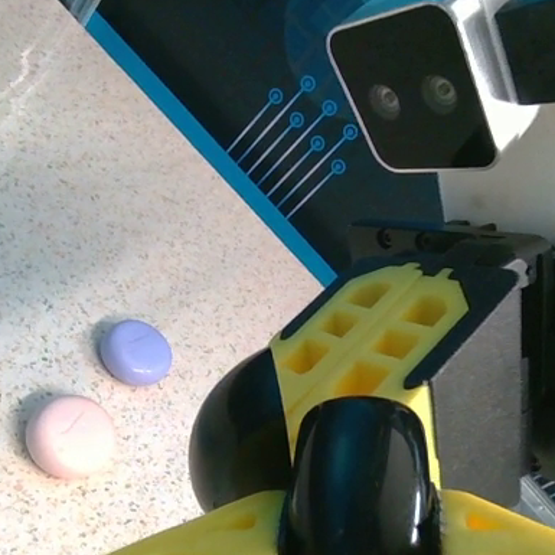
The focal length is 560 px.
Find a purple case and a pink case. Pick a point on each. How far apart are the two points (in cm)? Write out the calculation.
Purple case: at (136, 353), depth ≈ 37.9 cm
Pink case: at (69, 434), depth ≈ 31.1 cm
Offset across the image ≈ 4.2 cm
Depth offset = 37.9 − 31.1 = 6.8 cm
Total distance = √(offset across the image² + depth offset²) = √(4.2² + 6.8²) = 8.0 cm
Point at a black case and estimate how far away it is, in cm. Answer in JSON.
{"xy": [361, 477], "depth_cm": 7.3}
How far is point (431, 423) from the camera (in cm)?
10.8
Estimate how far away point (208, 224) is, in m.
0.567
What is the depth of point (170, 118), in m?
0.655
